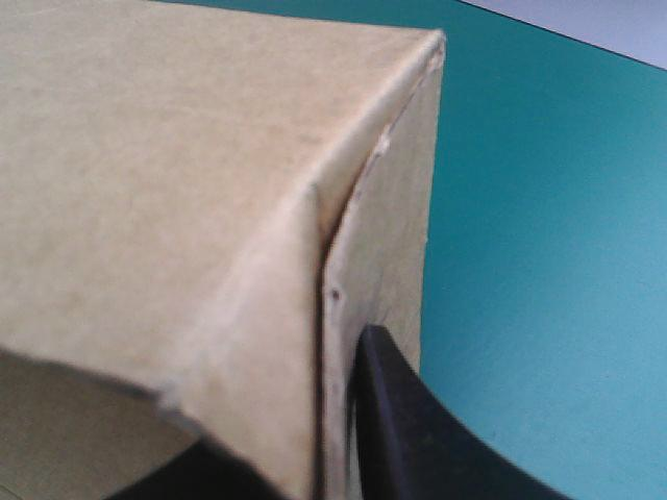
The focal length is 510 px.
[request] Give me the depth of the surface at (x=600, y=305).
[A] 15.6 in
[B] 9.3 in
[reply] [B] 9.3 in
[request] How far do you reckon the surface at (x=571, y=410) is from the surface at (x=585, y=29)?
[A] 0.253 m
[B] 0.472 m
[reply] [A] 0.253 m
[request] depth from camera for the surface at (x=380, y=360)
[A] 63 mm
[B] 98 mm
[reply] [B] 98 mm
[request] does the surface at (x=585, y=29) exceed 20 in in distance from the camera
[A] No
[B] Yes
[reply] [A] No
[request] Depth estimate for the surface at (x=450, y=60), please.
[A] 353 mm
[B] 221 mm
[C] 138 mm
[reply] [A] 353 mm
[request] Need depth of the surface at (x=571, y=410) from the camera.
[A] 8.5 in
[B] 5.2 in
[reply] [A] 8.5 in
